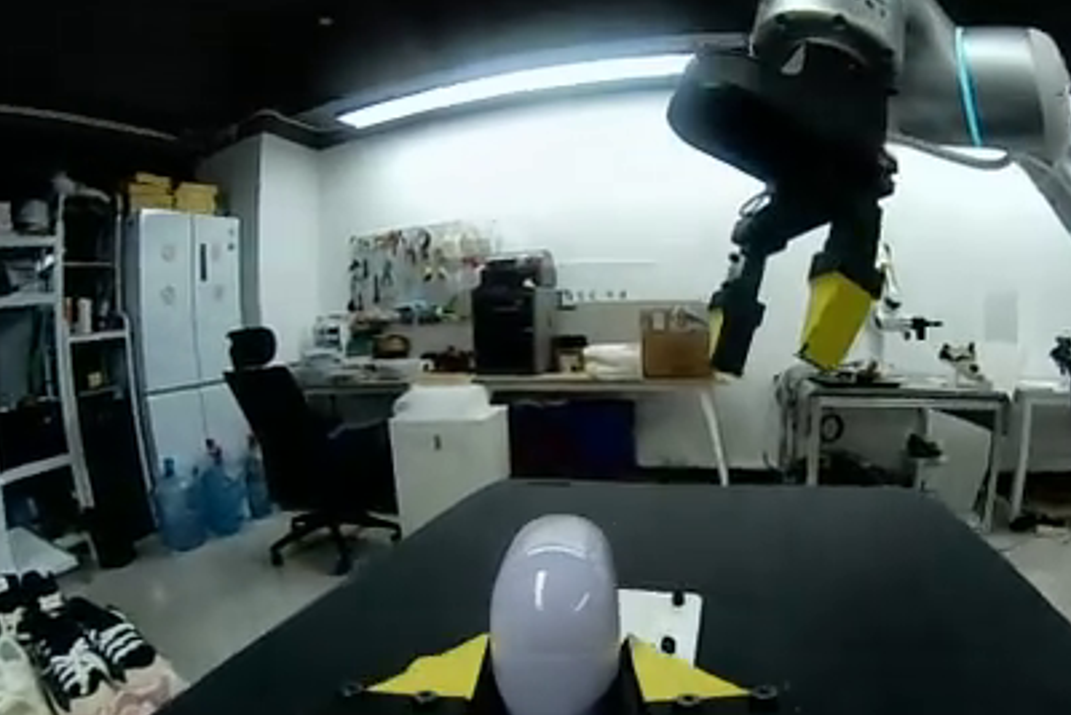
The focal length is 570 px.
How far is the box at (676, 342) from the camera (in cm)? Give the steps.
True size ≈ 31.5 cm
Edge pixels: (676, 309), (676, 376)
Size in the image = 376 - 309 = 67 px
Distance = focal length · true size / size in the image = 570 · 31.5 / 67 = 268.0 cm
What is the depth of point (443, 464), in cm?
241.7
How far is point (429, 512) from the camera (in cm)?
248.6
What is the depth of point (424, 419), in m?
2.377
